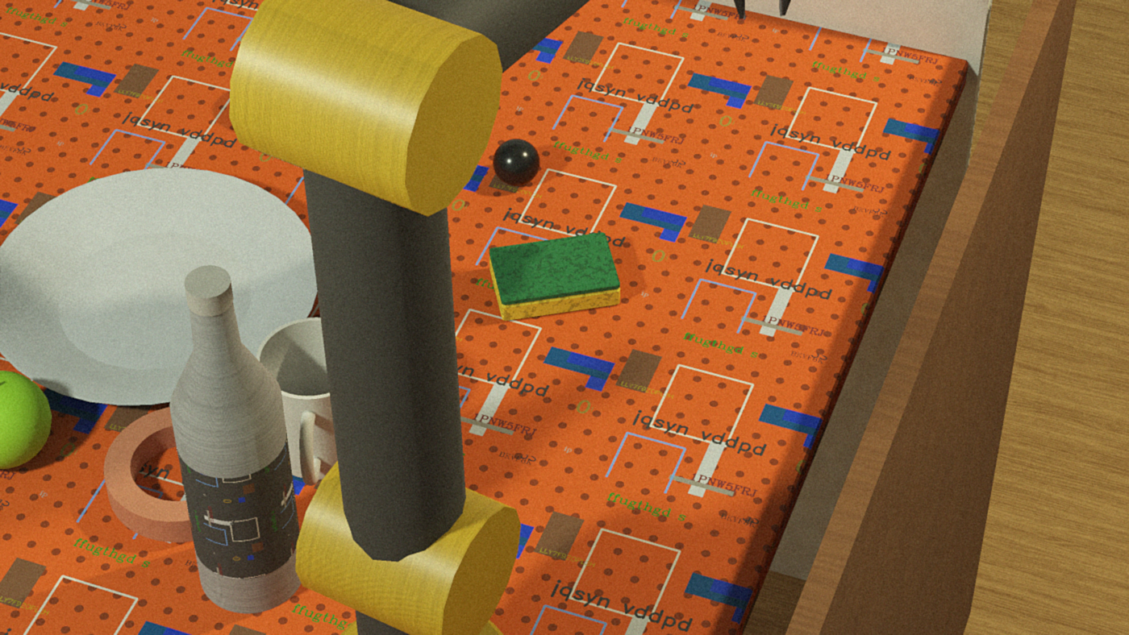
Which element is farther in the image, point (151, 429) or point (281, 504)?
point (151, 429)

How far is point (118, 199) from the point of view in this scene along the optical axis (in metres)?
2.12

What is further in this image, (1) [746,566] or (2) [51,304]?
(2) [51,304]

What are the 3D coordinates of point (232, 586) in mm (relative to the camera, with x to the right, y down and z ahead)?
(-236, 192, 1815)

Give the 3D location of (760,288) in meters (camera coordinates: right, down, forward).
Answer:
(0.158, -0.024, 2.063)

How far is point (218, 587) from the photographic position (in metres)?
1.82

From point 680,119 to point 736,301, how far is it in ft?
0.74

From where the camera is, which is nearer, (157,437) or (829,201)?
(157,437)

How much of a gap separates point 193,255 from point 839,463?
871 millimetres

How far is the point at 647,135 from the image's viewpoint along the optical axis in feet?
7.19

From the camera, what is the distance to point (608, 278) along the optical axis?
2037 millimetres

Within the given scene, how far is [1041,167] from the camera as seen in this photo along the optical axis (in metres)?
2.28

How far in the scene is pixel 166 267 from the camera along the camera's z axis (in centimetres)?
207.9

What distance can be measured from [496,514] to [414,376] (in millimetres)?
168

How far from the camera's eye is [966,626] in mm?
2801

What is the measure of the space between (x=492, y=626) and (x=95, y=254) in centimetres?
52.7

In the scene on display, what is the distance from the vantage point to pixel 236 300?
80.80 inches
